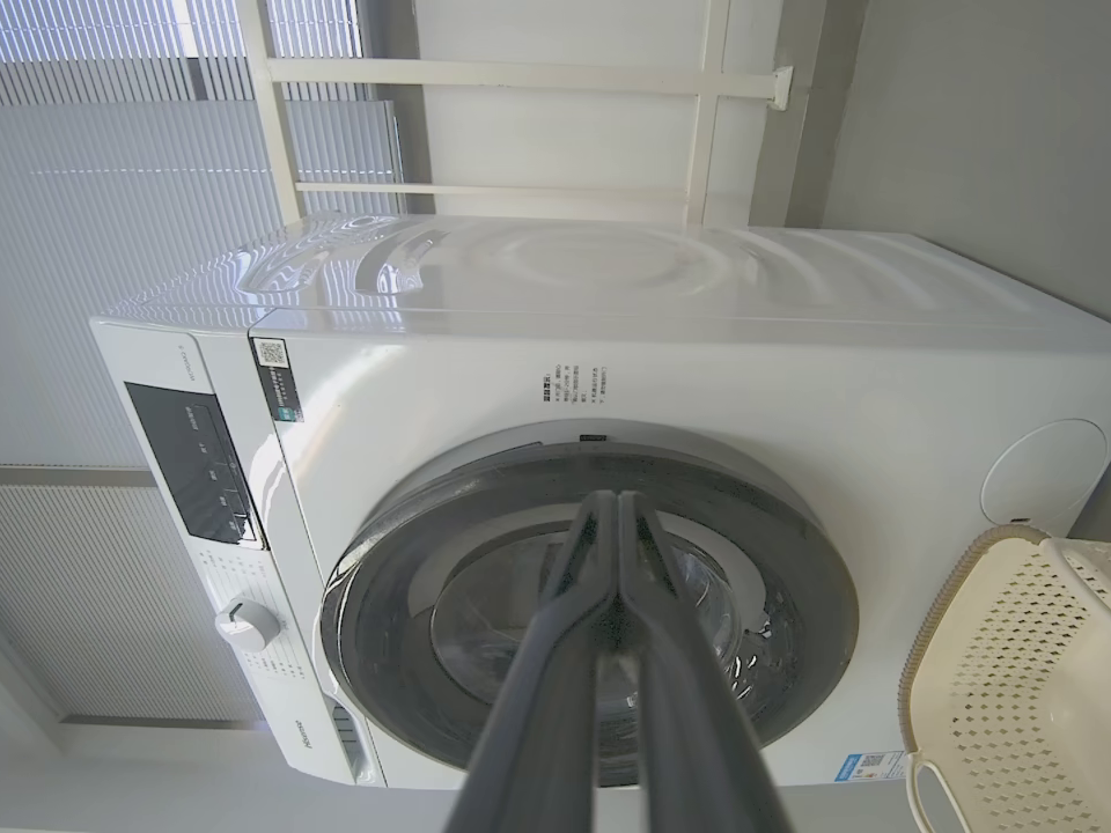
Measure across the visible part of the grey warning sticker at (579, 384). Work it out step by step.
True size ≈ 4.6 cm
Edge pixels: (543, 384), (608, 384)
Size in pixels = 608 - 543 = 65 px
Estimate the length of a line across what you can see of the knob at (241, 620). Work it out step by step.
True size ≈ 5.0 cm
Edge pixels: (225, 607), (268, 642)
Size in pixels = √((268 - 225)² + (642 - 607)²) = 55 px
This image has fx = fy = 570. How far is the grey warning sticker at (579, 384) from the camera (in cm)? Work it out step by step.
Distance from the camera = focal length × true size / size in pixels = 570 × 4.6 / 65 = 40.3 cm
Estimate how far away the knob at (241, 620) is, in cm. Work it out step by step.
Distance from the camera = focal length × true size / size in pixels = 570 × 5.0 / 55 = 51.8 cm
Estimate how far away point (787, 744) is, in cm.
64.7
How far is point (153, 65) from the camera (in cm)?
90.6
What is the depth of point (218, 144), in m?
0.967
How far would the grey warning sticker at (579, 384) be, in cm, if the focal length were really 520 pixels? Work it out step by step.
Distance from the camera = focal length × true size / size in pixels = 520 × 4.6 / 65 = 36.8 cm
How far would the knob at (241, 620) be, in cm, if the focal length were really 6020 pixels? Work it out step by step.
Distance from the camera = focal length × true size / size in pixels = 6020 × 5.0 / 55 = 547.3 cm
